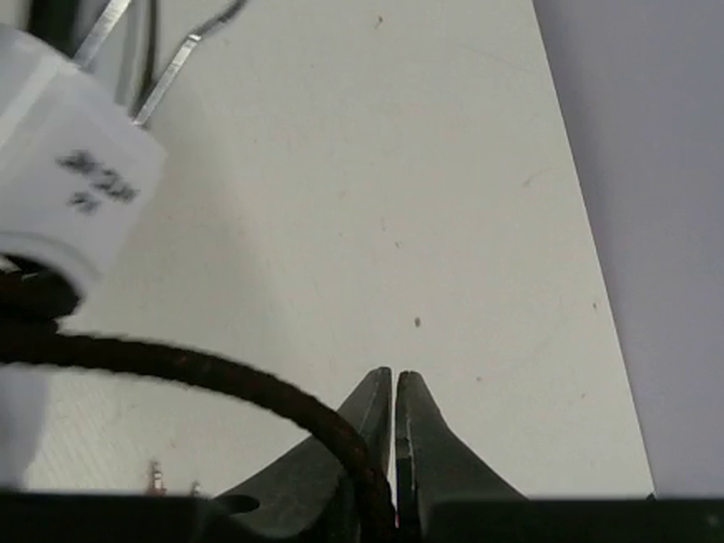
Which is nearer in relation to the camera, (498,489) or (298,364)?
(498,489)

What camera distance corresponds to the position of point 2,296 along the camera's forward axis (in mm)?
108

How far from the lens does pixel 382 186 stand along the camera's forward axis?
0.444 metres

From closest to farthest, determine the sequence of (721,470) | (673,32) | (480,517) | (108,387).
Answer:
(480,517)
(108,387)
(673,32)
(721,470)

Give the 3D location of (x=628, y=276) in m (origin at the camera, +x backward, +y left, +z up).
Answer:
(-0.561, -0.237, -0.004)

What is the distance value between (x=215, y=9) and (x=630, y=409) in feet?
1.591

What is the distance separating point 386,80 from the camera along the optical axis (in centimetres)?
45.1

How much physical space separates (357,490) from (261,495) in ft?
0.039

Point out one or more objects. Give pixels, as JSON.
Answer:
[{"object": "cord", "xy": [173, 357]}]

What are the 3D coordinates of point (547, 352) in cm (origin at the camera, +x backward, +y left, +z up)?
(-52.8, -15.4, -6.8)

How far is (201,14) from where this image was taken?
1.251 ft

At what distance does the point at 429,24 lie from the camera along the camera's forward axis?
0.476 meters

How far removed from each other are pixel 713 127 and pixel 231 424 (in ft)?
1.298

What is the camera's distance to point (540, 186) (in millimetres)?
535

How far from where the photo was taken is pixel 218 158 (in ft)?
1.248

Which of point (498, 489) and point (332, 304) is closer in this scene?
point (498, 489)

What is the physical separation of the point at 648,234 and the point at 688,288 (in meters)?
0.055

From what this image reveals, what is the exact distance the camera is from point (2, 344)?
0.074 meters
